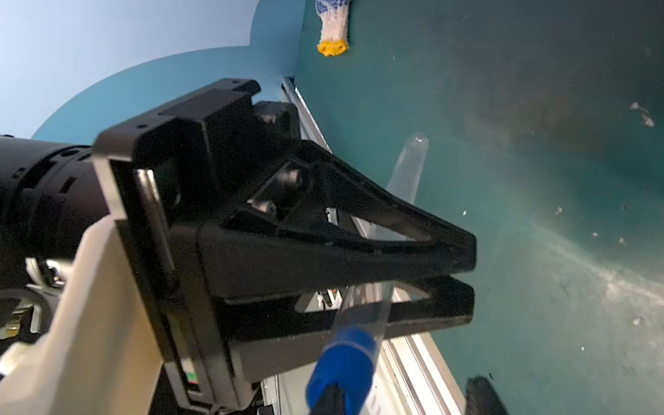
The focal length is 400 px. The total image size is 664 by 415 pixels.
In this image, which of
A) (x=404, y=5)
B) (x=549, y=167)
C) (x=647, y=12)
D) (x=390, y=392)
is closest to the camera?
(x=647, y=12)

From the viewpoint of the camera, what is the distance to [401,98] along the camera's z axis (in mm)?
321

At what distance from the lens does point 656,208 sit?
140mm

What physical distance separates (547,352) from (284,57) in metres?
0.562

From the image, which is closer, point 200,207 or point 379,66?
point 200,207

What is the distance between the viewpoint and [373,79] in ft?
1.201

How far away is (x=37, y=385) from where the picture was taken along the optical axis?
89 millimetres

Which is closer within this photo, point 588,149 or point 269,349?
point 269,349

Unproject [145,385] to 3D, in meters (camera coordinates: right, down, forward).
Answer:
(-0.051, 0.047, 0.127)

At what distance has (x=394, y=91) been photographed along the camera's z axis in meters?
0.331

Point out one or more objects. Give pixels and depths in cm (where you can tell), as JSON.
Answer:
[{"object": "test tube", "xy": [403, 169]}, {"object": "blue stopper", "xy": [344, 373], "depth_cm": 10.1}]

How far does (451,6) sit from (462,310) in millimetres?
205

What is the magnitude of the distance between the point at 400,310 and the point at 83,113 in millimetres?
656

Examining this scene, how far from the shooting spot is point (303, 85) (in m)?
0.578

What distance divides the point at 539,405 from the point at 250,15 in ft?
1.908

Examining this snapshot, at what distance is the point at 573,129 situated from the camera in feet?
0.565

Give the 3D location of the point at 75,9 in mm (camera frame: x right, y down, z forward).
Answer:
(-325, -241, 563)

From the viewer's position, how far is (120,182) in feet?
0.374
